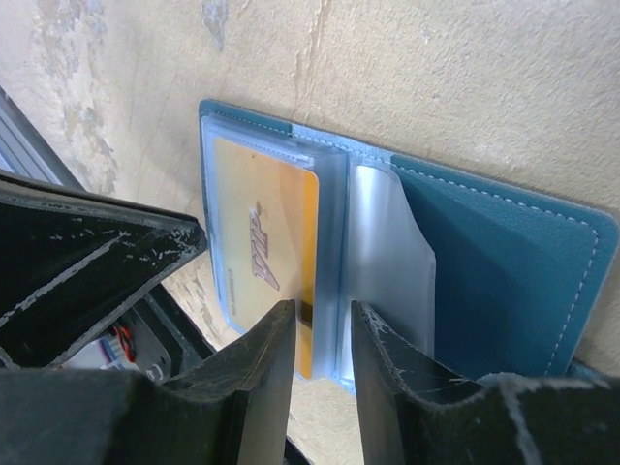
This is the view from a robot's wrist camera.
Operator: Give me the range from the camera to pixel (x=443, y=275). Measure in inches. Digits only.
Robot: 4.8
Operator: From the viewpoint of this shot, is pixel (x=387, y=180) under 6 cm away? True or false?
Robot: false
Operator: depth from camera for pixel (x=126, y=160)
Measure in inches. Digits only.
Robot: 10.3
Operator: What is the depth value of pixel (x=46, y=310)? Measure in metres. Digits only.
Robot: 0.142
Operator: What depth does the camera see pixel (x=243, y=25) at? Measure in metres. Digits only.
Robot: 0.151
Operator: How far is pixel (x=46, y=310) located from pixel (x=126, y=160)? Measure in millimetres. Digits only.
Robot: 140
